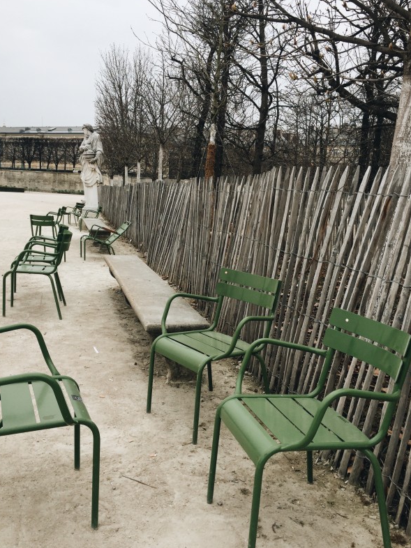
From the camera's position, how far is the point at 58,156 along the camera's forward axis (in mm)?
64133

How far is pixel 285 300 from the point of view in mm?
3763

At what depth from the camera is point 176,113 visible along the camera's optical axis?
2082cm

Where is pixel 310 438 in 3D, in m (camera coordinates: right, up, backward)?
(0.41, -0.64, -1.91)

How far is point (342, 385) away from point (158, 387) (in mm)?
1550

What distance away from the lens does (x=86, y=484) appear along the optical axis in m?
2.61

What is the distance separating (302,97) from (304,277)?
12059 millimetres

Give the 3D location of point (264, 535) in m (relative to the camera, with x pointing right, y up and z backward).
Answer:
(0.28, -1.23, -2.30)

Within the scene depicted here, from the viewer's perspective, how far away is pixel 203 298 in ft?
11.9

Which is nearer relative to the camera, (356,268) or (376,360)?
(376,360)

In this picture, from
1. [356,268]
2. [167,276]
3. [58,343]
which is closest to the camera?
[356,268]

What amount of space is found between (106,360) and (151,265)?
4914 mm

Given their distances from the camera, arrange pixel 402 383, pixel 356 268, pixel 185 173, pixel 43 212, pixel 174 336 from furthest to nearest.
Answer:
pixel 185 173 > pixel 43 212 > pixel 174 336 > pixel 356 268 > pixel 402 383

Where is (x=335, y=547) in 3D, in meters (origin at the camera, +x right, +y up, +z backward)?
(0.60, -1.26, -2.25)

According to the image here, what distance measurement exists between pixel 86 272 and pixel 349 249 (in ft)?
18.4

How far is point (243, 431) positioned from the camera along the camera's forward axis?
2.15 meters

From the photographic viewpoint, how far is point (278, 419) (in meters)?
2.24

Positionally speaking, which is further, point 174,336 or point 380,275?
point 174,336

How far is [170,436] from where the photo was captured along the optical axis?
10.4 ft

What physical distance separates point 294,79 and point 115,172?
3644 cm

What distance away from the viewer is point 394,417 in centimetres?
252

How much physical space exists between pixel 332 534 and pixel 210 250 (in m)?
3.76

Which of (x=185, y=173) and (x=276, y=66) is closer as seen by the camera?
(x=276, y=66)
